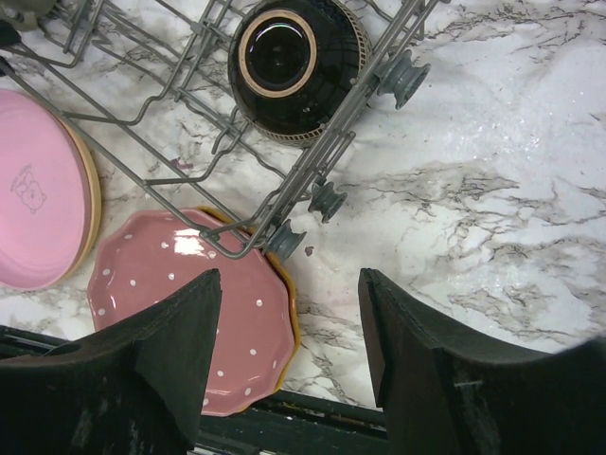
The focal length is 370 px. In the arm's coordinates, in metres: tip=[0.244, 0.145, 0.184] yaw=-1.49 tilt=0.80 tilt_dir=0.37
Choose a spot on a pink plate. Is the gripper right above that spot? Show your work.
Pink plate: pixel (154, 255)
Spot straight below the gripper: (357, 230)
Gap right in the image ≈ -0.177 m
Gap up in the image ≈ -0.022 m
Image right, in the arm's axes = (cos(yaw), sin(yaw)) = (cos(-1.49), sin(-1.49)) = (0.081, -0.997)
Image up, in the arm's axes = (-sin(yaw), cos(yaw)) = (0.997, 0.081)
Move = gap right × image right + gap up × image up = -0.177 × (0.081, -0.997) + (-0.022) × (0.997, 0.081) = (-0.036, 0.175) m
New position = tip + move = (0.244, 0.145) + (-0.036, 0.175) = (0.208, 0.320) m
Distance to move = √((-0.036)² + 0.175²) = 0.179 m
Lined up (within 0.02 m)? 0.179 ≥ 0.02, so no
